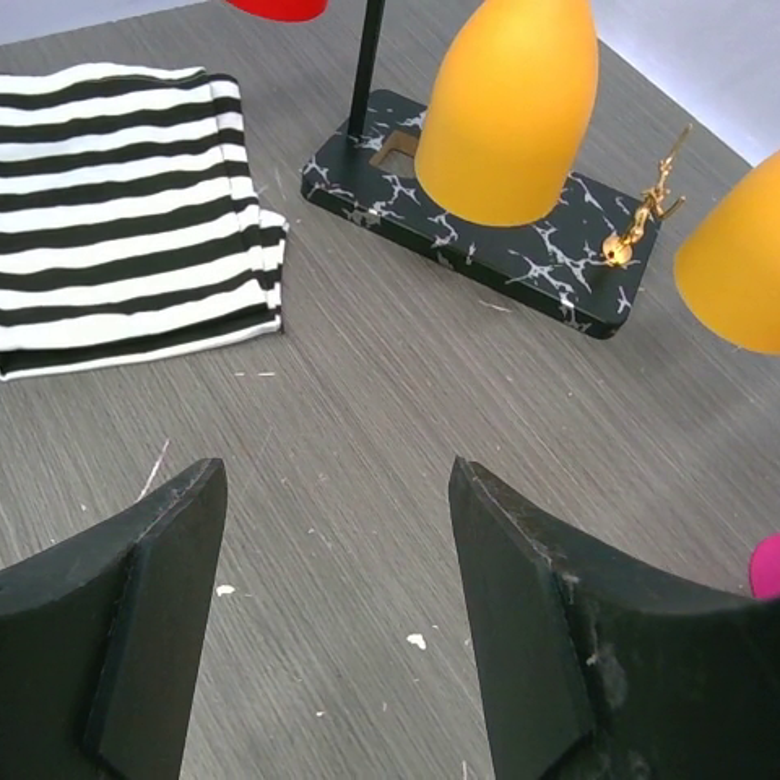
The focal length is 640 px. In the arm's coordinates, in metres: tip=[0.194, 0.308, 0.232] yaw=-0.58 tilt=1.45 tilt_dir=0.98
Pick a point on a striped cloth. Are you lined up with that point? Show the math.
Striped cloth: at (121, 242)
Where the gripper would land if lowered vertically: (291, 655)
Gap right in the image ≈ -0.132 m
Gap up in the image ≈ 0.263 m
Image right, in the arm's axes = (cos(yaw), sin(yaw)) = (cos(-0.58), sin(-0.58)) = (0.836, -0.548)
Image up, in the arm's axes = (-sin(yaw), cos(yaw)) = (0.548, 0.836)
Move = gap right × image right + gap up × image up = -0.132 × (0.836, -0.548) + 0.263 × (0.548, 0.836) = (0.034, 0.292) m
New position = tip + move = (0.194, 0.308) + (0.034, 0.292) = (0.228, 0.600) m
Distance to move = √(0.034² + 0.292²) = 0.294 m
Lined up (within 0.02 m)? 0.294 ≥ 0.02, so no
